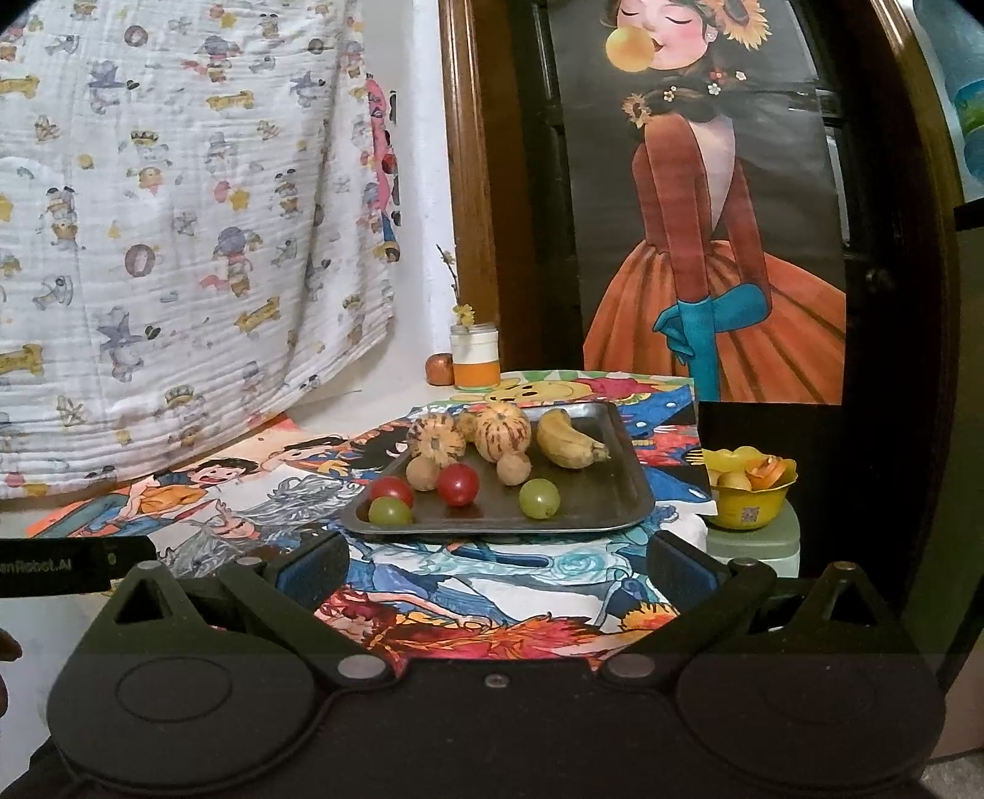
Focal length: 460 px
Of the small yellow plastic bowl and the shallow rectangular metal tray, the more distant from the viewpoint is the small yellow plastic bowl.
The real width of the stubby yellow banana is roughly 33 mm.
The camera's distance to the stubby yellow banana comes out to 353 mm.
